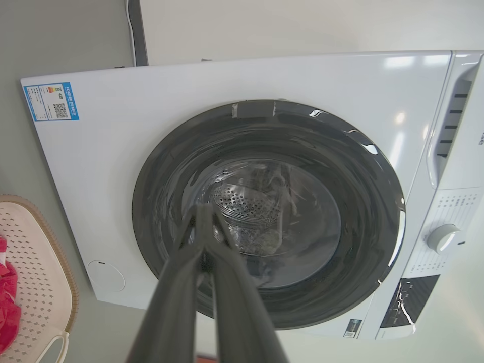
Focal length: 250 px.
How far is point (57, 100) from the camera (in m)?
0.415
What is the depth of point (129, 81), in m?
0.389
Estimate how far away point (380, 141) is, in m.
0.367
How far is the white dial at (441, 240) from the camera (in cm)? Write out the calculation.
Real size ~ 5.3 cm
Endpoints: (433, 249), (456, 226)
Size in the image = sqrt((456 - 433)**2 + (249 - 226)**2) = 33 px
Depth = focal length * real size / size in the image = 250 * 5.3 / 33 = 40.2 cm
